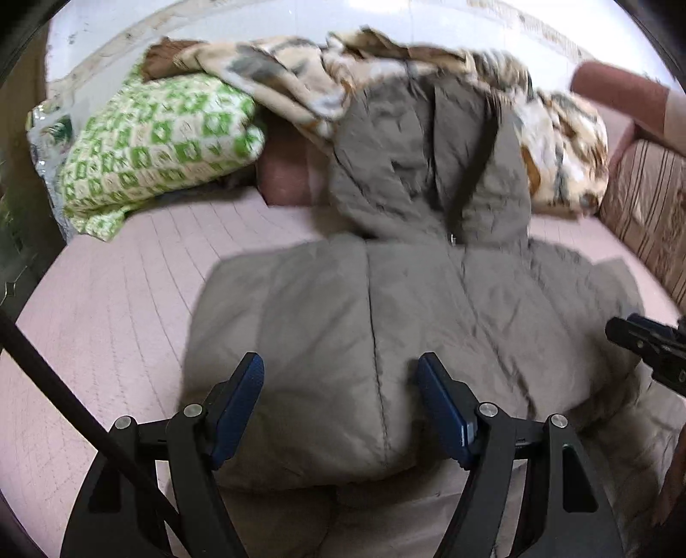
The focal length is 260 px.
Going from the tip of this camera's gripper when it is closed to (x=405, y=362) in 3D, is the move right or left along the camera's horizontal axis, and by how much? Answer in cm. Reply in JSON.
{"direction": "right", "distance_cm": 3.3}

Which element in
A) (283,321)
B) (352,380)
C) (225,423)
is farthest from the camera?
(283,321)

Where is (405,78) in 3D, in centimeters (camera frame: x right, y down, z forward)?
(8.8, -28.7, 27.3)

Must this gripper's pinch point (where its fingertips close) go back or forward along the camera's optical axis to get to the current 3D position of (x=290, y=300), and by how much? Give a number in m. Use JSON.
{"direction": "forward", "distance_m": 0.039}

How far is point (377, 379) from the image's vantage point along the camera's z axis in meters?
0.123

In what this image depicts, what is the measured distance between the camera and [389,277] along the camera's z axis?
179mm

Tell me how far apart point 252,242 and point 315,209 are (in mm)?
130

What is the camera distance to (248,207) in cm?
41.6

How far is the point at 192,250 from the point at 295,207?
0.620ft

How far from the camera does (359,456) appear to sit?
99 millimetres

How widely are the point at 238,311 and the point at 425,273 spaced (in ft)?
0.439

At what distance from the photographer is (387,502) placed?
0.331 feet

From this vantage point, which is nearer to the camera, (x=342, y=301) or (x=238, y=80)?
(x=342, y=301)

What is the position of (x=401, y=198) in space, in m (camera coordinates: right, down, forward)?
(0.068, -0.100, 0.284)

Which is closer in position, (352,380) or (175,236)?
(352,380)

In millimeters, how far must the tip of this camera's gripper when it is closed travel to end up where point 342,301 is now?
43

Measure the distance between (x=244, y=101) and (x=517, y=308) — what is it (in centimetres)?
40.3

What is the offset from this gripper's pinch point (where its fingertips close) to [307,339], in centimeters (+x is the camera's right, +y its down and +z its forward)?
(-1.9, -0.5, 1.5)

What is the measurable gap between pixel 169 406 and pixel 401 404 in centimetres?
18.1

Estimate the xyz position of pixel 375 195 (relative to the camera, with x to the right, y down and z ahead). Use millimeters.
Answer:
(38, -102, 281)

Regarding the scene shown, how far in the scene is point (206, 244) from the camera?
0.332 metres

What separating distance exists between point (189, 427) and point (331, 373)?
0.078 meters

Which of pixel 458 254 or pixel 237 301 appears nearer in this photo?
pixel 237 301

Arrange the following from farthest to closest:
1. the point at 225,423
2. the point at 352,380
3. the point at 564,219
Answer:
the point at 564,219
the point at 352,380
the point at 225,423

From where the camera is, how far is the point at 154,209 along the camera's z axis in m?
0.395

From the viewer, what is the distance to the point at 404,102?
11.25 inches

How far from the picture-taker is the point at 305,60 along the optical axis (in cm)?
33.4
